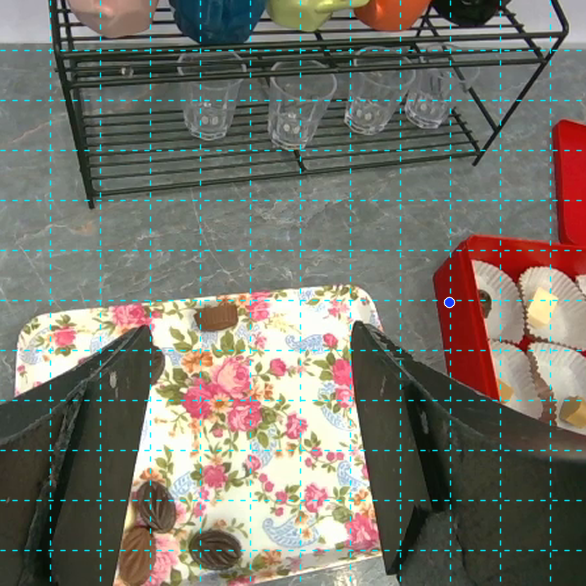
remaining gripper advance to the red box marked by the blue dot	191 millimeters
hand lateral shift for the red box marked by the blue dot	right 174 millimeters
